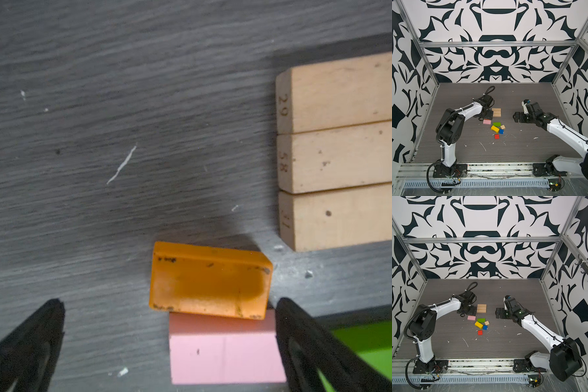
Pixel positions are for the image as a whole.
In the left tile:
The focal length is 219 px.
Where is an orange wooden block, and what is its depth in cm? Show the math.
Position in the image: (210, 280)
Edge pixels: (151, 275), (270, 287)
Size in the image = √((270 − 151)² + (287 − 275)²) = 120 px
Actual size ≈ 5.7 cm
Depth = focal length × actual size / size in the image = 219 × 5.7 / 120 = 10.4 cm
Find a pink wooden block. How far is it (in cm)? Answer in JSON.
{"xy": [222, 353], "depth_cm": 11.1}
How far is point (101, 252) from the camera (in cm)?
11.9
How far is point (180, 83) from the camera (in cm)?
10.3
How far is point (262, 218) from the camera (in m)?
0.114
